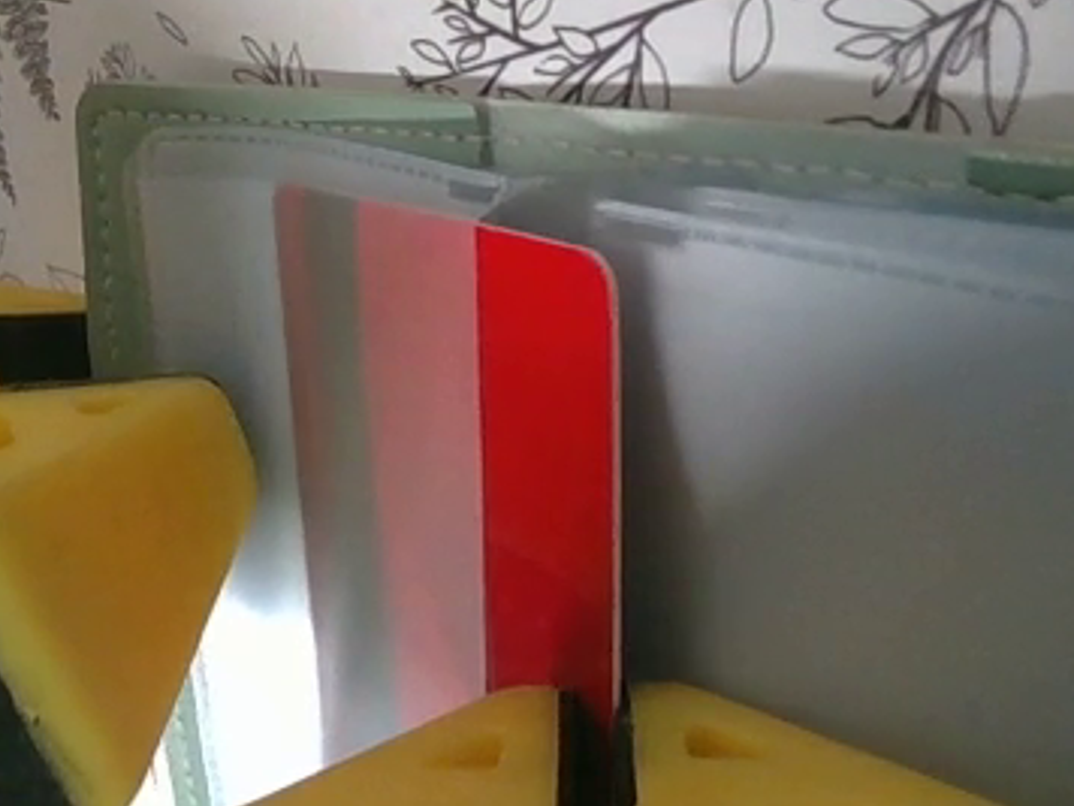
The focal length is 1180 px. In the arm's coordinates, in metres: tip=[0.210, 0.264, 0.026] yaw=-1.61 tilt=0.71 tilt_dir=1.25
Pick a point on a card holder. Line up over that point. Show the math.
Card holder: at (1054, 475)
Going straight down, the gripper lands at: (662, 688)
Offset right in the image ≈ 0.030 m
Offset up in the image ≈ 0.026 m
Image right, in the arm's axes = (cos(yaw), sin(yaw)) = (cos(-1.61), sin(-1.61)) = (-0.039, -0.999)
Image up, in the arm's axes = (-sin(yaw), cos(yaw)) = (0.999, -0.039)
Move = offset right × image right + offset up × image up = 0.030 × (-0.039, -0.999) + 0.026 × (0.999, -0.039) = (0.025, -0.031) m
Goal = tip + move = (0.210, 0.264) + (0.025, -0.031) = (0.235, 0.233) m
Length of the move = √(0.025² + (-0.031)²) = 0.040 m
Lined up to begin with (within 0.02 m)? 0.040 ≥ 0.02, so no
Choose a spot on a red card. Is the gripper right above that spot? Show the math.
Red card: at (547, 445)
Going straight down, the gripper lands at: (662, 688)
Offset right in the image ≈ -0.008 m
Offset up in the image ≈ 0.022 m
Image right, in the arm's axes = (cos(yaw), sin(yaw)) = (cos(-1.61), sin(-1.61)) = (-0.039, -0.999)
Image up, in the arm's axes = (-sin(yaw), cos(yaw)) = (0.999, -0.039)
Move = offset right × image right + offset up × image up = -0.008 × (-0.039, -0.999) + 0.022 × (0.999, -0.039) = (0.022, 0.007) m
Goal = tip + move = (0.210, 0.264) + (0.022, 0.007) = (0.232, 0.271) m
Length of the move = √(0.022² + 0.007²) = 0.023 m
Lined up (within 0.02 m)? 0.023 ≥ 0.02, so no
